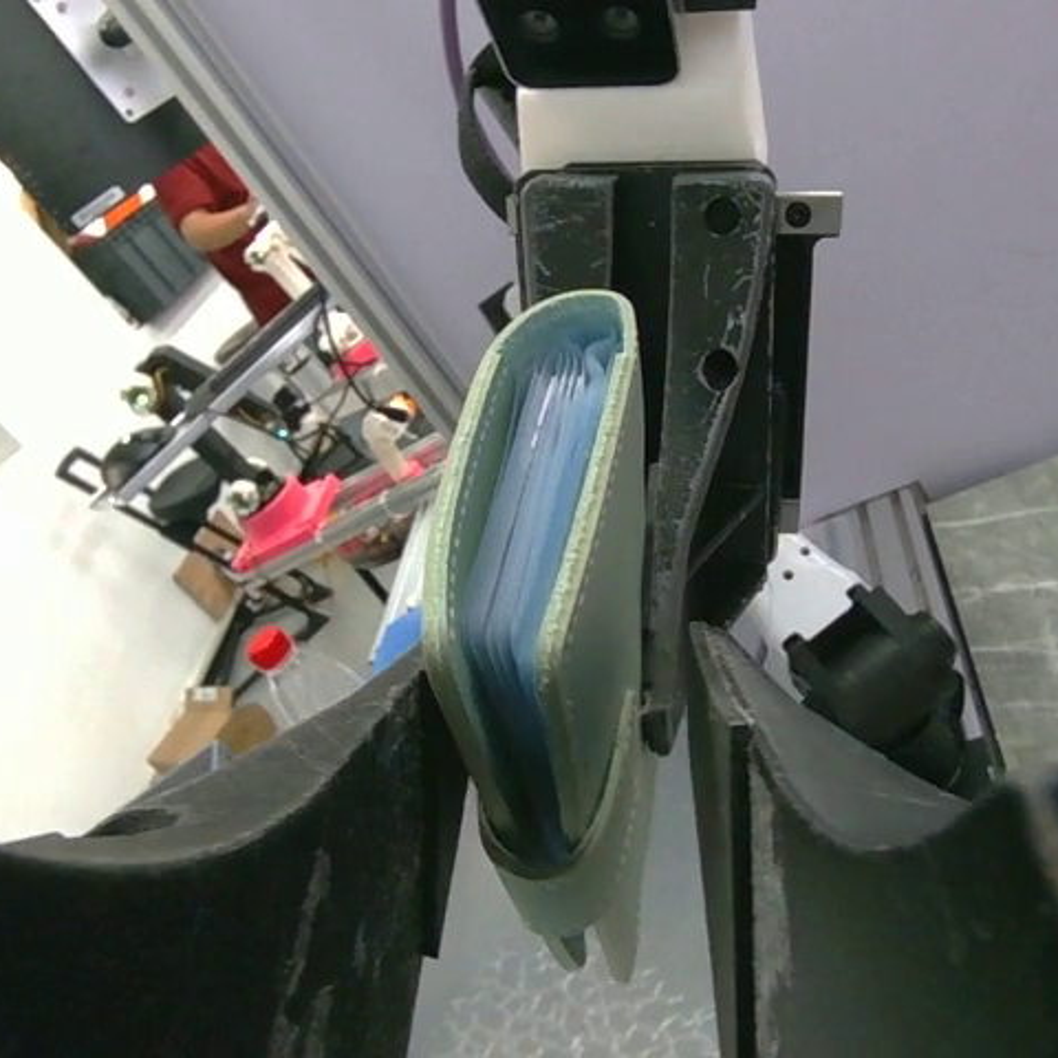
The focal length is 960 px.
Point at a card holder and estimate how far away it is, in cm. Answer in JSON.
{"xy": [541, 508], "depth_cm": 12.8}
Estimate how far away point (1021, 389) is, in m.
0.755
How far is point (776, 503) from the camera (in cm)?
24.1
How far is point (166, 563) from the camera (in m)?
3.243
